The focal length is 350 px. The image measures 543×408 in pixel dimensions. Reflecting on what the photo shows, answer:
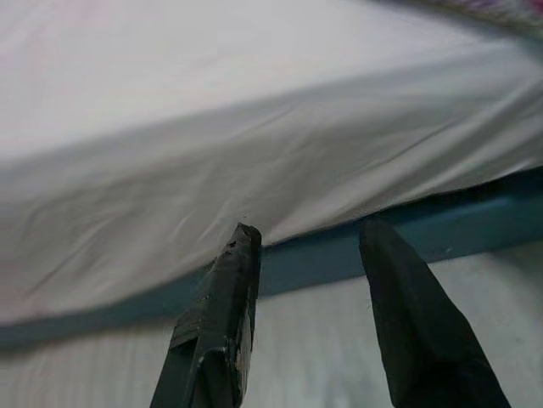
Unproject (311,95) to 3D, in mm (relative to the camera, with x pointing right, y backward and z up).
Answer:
(31, -290, 91)

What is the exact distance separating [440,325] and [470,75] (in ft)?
0.939

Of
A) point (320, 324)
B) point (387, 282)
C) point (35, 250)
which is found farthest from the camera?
point (320, 324)

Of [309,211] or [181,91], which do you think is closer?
[181,91]

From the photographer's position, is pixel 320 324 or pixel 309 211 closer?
pixel 309 211

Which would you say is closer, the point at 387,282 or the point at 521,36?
the point at 387,282

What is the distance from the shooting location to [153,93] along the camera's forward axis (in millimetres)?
313

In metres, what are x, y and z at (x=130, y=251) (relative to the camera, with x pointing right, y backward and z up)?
(-0.161, -0.386, -0.052)

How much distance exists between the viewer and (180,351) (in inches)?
2.54

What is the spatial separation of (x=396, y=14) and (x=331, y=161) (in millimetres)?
144

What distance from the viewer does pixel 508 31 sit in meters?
0.278

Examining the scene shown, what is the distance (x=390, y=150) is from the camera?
32.6 cm

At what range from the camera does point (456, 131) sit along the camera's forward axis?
1.034 feet

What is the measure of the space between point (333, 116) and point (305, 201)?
0.097m

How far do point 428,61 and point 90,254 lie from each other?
15.21 inches

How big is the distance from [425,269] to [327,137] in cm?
24.3

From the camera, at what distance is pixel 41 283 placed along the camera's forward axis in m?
0.412

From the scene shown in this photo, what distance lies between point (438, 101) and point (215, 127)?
7.54 inches

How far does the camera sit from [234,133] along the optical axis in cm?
29.9

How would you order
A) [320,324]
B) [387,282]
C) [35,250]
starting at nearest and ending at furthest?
[387,282] → [35,250] → [320,324]

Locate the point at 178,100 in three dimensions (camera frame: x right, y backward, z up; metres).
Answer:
(-0.084, -0.303, 0.091)

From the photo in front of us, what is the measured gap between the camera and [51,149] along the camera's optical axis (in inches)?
11.93

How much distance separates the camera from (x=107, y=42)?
379mm
